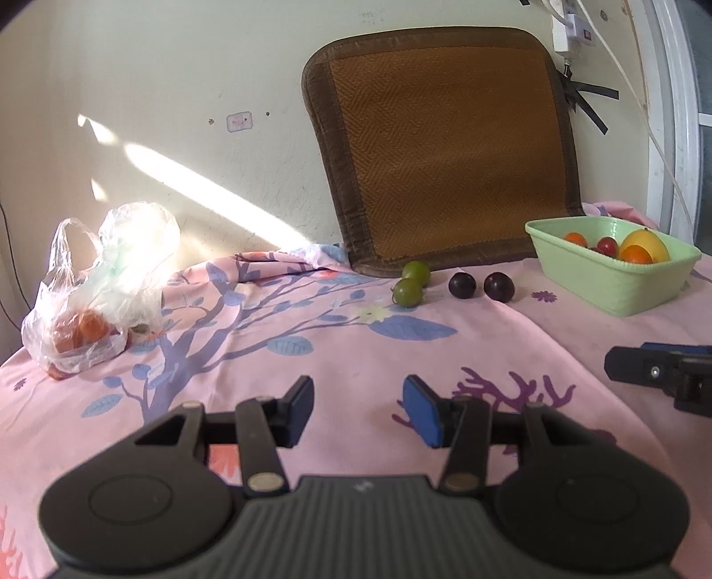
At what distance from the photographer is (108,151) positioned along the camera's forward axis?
1.116 feet

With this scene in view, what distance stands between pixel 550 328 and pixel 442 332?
8.9cm

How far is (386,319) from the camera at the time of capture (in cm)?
28.4

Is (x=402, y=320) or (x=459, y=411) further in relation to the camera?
(x=402, y=320)

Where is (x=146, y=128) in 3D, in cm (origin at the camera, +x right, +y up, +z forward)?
(-30.4, 25.0, 34.1)

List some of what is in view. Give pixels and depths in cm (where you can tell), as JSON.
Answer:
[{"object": "cream wall", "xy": [147, 112], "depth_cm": 33.0}, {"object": "red fruit", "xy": [608, 245], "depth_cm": 32.9}, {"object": "clear plastic bag", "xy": [103, 285]}, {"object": "green plums", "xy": [412, 283], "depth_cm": 29.8}]

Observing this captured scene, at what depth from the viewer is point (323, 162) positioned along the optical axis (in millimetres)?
403

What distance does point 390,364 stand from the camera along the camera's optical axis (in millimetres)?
226

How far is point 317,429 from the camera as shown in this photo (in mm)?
178

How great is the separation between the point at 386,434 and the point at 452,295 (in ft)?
0.589

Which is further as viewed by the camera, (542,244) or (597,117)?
(597,117)

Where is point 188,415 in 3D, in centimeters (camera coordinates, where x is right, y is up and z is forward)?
(-5.0, -3.1, 8.2)

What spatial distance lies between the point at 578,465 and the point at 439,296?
263mm

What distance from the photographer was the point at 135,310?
28.2 centimetres

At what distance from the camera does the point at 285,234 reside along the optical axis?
447 millimetres

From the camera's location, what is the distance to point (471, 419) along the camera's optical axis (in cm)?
8.7

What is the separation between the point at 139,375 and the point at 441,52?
507 mm

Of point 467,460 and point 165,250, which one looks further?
point 165,250
